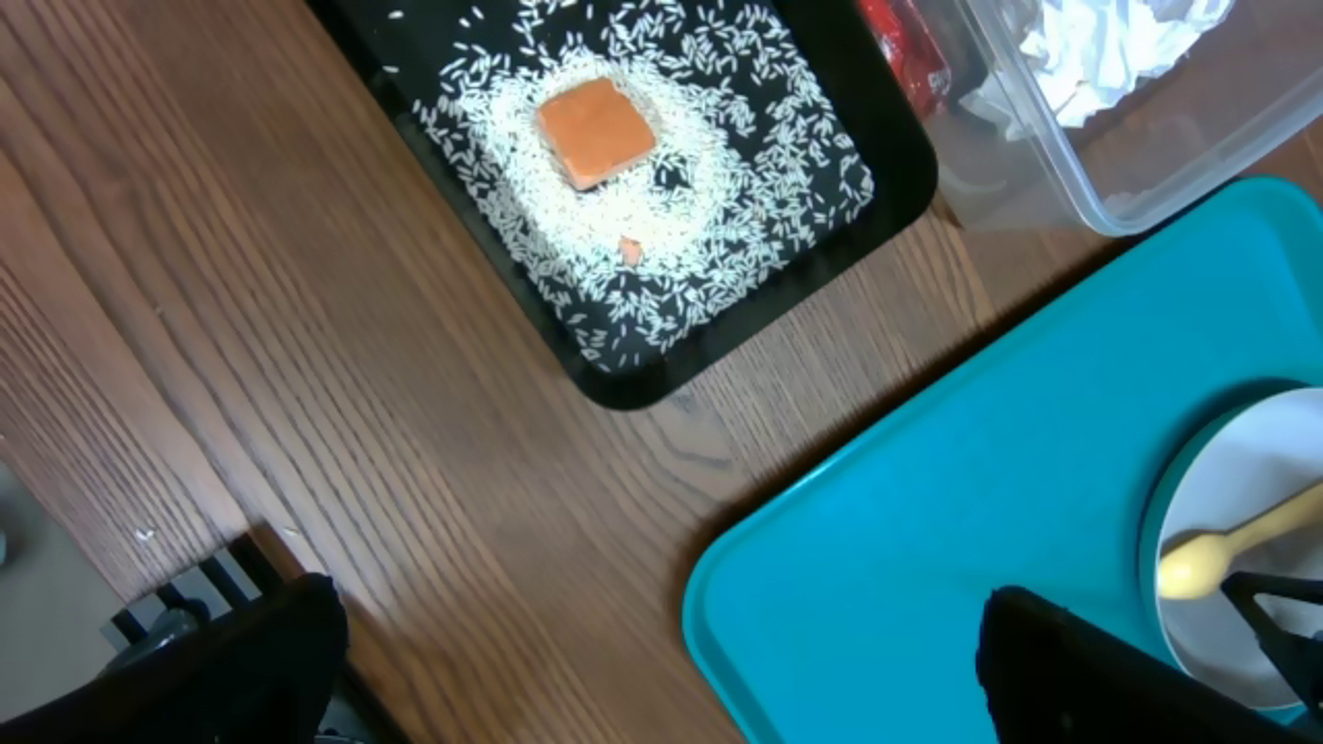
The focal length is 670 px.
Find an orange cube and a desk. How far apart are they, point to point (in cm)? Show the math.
Orange cube: at (596, 127), depth ≈ 28.1 cm
Desk: at (311, 373), depth ≈ 29.7 cm
Gap in the image plane ≈ 16.5 cm
Depth gap = 29.7 − 28.1 = 1.6 cm
Straight-line distance = √(gap in the image plane² + depth gap²) = √(16.5² + 1.6²) = 16.6 cm
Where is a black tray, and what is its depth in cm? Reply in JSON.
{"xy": [619, 383], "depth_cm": 31.7}
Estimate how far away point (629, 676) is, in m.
0.338
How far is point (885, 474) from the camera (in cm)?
35.0
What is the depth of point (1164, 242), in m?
0.359
